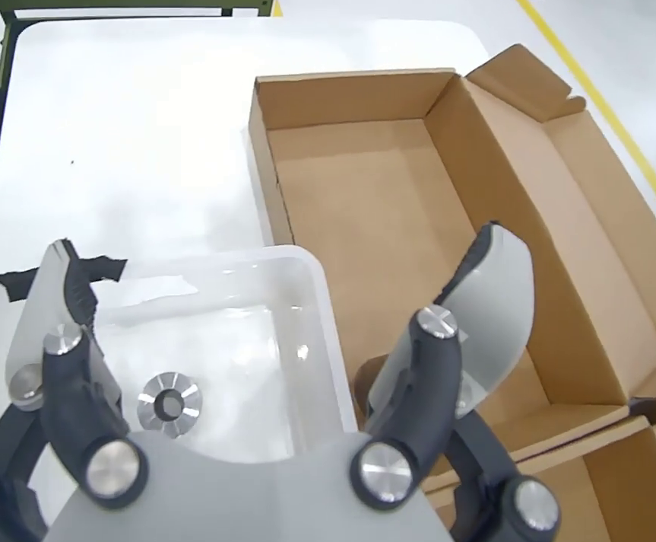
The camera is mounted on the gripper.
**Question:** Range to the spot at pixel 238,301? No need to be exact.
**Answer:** Looks like 0.29 metres.

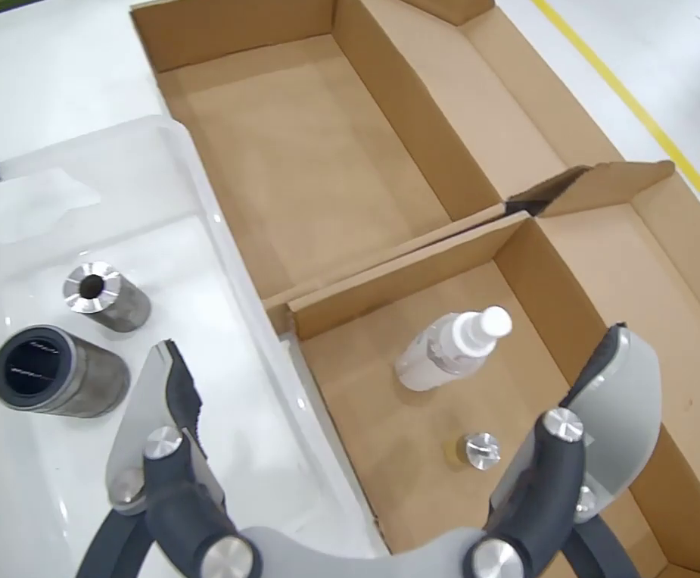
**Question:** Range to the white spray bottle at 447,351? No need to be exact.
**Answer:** Looks like 0.20 metres.

